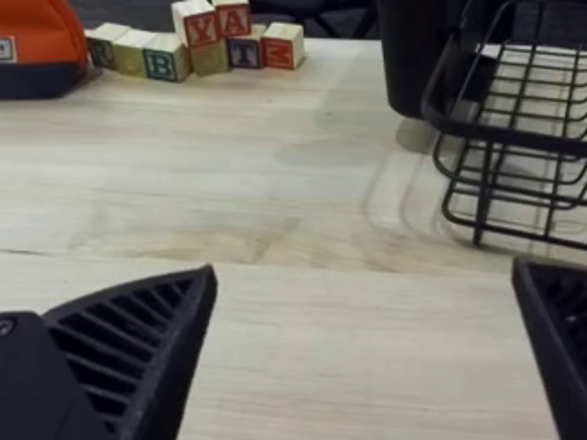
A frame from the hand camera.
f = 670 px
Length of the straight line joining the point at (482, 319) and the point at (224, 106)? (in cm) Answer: 29.3cm
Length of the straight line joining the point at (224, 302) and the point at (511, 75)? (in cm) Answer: 33.1cm
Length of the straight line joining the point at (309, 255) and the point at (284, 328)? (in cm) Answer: 6.0cm
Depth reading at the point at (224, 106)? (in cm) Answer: 55.9cm
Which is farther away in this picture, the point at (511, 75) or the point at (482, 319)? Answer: the point at (511, 75)
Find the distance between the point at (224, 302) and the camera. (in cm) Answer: 39.0cm
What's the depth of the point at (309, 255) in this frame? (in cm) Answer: 41.5cm
